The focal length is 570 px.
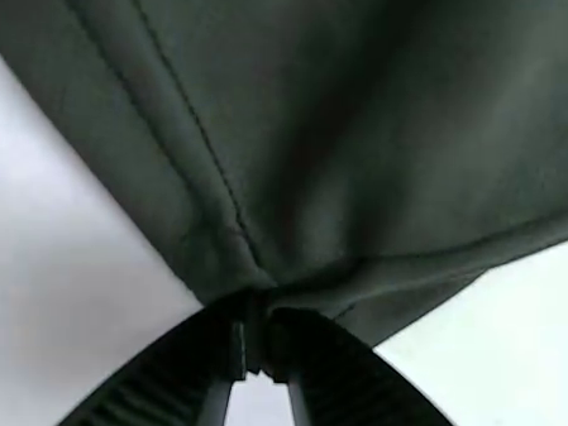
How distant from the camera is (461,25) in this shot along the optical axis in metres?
0.095

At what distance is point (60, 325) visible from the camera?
0.120 metres

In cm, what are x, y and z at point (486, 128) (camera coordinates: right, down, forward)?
(3.6, -1.5, 10.1)

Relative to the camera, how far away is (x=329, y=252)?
112 mm

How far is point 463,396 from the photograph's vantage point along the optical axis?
0.132 m

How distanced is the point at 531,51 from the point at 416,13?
2.0 centimetres

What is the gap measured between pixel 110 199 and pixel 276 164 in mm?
32

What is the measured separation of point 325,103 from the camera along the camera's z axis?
0.103m

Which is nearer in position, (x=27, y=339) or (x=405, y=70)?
(x=405, y=70)

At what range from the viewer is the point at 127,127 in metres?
0.102

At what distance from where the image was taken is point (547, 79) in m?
0.099

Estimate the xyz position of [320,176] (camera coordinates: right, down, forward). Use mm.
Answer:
(7, -7, 106)

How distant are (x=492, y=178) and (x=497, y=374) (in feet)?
0.164

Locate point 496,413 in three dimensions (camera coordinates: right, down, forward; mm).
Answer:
(50, 48, 134)

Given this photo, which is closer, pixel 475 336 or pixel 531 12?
pixel 531 12

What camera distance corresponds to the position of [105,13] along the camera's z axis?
94mm

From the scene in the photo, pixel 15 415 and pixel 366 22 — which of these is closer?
pixel 366 22

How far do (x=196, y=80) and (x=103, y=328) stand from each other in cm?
5.6

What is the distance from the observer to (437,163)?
10.4cm

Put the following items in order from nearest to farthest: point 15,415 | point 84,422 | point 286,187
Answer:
point 84,422 → point 286,187 → point 15,415

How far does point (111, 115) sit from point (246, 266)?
1.49 inches

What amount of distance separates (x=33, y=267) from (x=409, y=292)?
7.5cm

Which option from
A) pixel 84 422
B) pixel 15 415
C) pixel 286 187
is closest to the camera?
pixel 84 422
